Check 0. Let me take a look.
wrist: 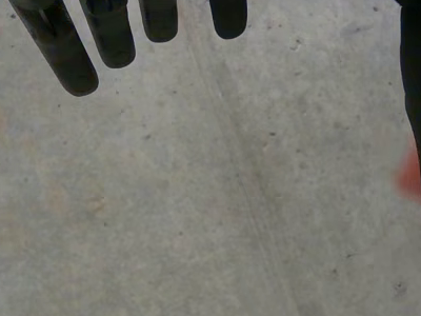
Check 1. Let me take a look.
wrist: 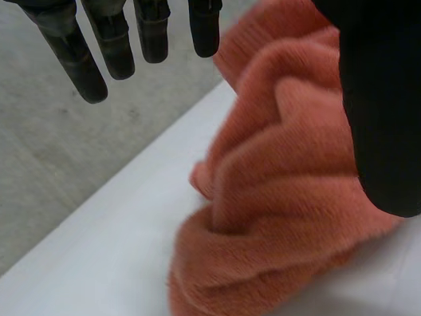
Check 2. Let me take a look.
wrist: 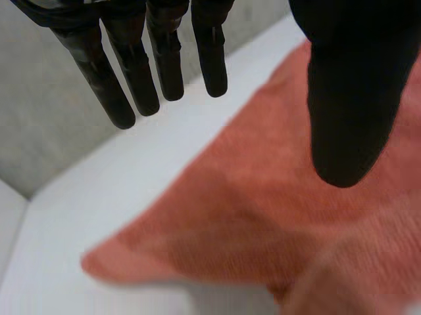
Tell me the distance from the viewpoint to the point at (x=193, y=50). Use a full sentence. From where the picture was taken, the point at (x=193, y=50) is about 69.9 centimetres away.
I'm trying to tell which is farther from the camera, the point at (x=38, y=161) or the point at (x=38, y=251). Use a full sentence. Out of the point at (x=38, y=161) and the point at (x=38, y=251), the one further from the camera is the point at (x=38, y=161).
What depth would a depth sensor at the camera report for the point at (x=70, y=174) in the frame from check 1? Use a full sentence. Seen from the camera, the point at (x=70, y=174) in the frame from check 1 lies at a depth of 57.0 centimetres.
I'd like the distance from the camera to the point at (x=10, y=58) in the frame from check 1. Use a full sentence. The distance from the camera to the point at (x=10, y=58) in the frame from check 1 is 52.2 centimetres.
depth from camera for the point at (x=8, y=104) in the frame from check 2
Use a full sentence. The distance between the lens and the point at (x=8, y=104) in the frame from check 2 is 57.5 centimetres.
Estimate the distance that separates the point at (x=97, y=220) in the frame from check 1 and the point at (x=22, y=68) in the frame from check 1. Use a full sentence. Going straight from the point at (x=97, y=220) in the frame from check 1 to the point at (x=22, y=68) in the frame from check 1 covers 29.4 centimetres.
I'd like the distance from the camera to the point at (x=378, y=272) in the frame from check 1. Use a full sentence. In camera coordinates, the point at (x=378, y=272) in the frame from check 1 has a depth of 20.2 centimetres.
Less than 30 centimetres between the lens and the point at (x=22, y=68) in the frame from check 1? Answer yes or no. No
